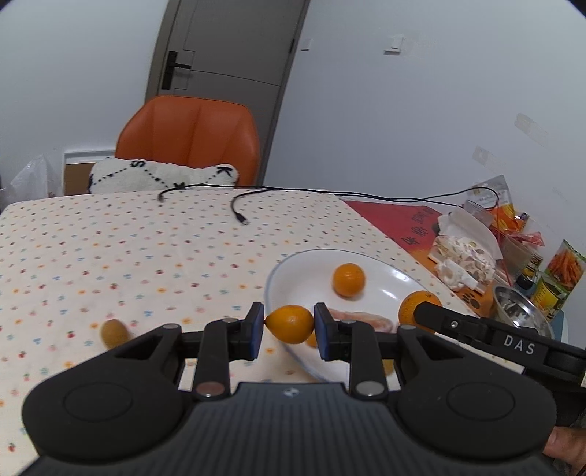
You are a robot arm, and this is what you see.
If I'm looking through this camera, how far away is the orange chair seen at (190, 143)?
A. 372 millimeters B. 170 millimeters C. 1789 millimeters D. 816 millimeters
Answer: D
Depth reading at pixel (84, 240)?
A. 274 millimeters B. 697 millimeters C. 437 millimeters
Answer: A
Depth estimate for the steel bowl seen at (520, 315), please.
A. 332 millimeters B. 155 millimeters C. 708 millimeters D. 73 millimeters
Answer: A
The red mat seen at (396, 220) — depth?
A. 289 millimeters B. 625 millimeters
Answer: B
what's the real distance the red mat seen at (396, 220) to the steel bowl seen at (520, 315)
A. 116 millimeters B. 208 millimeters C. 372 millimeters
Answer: C
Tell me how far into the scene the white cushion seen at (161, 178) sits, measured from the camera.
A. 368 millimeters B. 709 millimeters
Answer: B
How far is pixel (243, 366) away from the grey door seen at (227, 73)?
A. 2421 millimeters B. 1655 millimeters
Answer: B
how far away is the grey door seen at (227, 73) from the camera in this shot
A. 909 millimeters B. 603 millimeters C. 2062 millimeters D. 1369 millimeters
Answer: D
